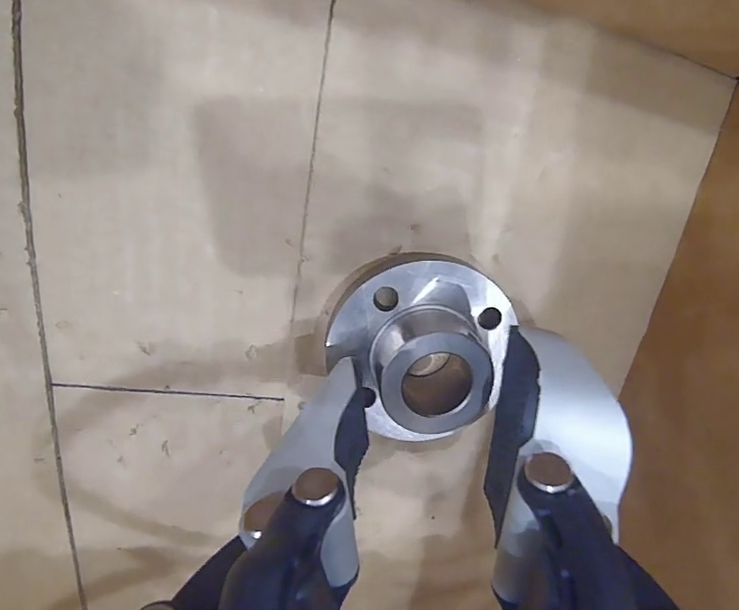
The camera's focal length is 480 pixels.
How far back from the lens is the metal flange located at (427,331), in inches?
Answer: 4.8 in
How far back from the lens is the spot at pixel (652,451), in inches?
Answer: 5.5 in
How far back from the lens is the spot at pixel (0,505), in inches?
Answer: 5.8 in
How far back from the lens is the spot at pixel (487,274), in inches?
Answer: 5.6 in
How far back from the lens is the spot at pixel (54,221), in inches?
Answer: 5.0 in
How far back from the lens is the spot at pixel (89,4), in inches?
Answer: 4.5 in
